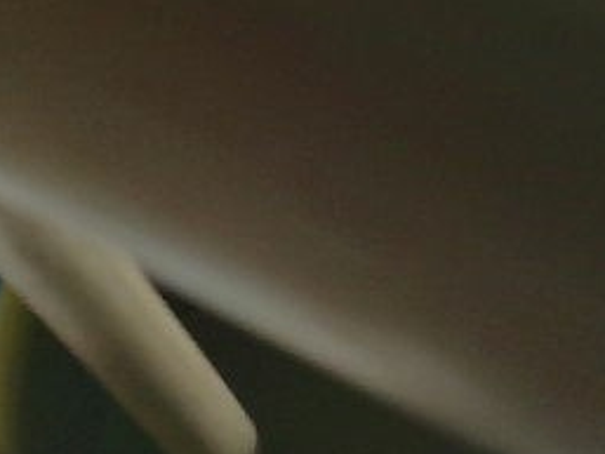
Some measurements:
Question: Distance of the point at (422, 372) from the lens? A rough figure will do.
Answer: 7 centimetres.

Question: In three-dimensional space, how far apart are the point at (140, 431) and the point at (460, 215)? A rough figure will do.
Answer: 9 centimetres.

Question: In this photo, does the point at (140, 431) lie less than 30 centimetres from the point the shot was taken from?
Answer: Yes.

